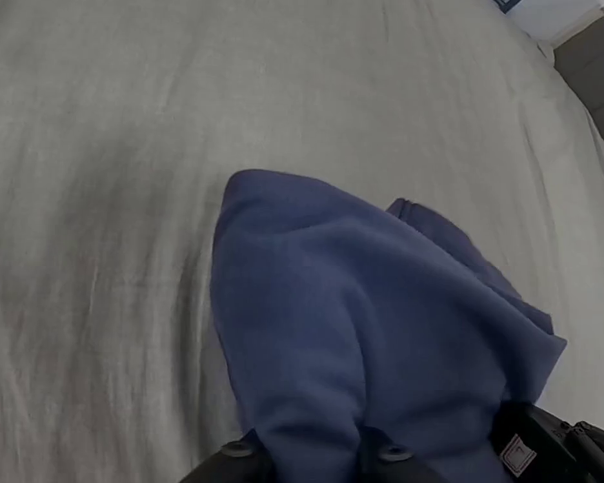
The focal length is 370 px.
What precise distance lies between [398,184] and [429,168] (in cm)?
4.3

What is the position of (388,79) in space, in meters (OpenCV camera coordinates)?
(0.064, -0.125, 0.260)

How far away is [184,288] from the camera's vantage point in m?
0.131

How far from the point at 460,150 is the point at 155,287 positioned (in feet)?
0.844

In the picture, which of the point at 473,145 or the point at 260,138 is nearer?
the point at 260,138

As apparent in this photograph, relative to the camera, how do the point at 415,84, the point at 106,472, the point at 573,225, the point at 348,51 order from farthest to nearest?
1. the point at 573,225
2. the point at 415,84
3. the point at 348,51
4. the point at 106,472

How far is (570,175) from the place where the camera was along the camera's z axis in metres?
0.454

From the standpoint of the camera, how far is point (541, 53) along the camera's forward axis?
2.884 ft

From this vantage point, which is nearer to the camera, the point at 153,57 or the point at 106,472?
the point at 106,472

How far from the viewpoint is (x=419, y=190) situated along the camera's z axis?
0.750 ft

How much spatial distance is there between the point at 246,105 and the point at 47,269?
0.391ft

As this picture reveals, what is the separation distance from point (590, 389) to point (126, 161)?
43.8cm

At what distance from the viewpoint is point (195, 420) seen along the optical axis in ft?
0.381

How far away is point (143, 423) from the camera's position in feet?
0.347

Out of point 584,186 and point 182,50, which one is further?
point 584,186

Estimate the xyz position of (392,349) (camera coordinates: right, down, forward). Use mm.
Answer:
(36, 42, 137)

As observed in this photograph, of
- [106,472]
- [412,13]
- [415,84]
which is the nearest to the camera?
[106,472]

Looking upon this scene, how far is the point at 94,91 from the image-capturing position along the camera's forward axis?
13.5 cm

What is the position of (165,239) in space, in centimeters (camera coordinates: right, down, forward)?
(-5.1, -0.1, 13.3)

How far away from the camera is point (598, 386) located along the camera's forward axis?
0.966ft

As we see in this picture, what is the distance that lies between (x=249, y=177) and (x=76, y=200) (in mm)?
67

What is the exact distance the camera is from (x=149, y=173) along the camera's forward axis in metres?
0.138

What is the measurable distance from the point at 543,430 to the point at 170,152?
0.703ft
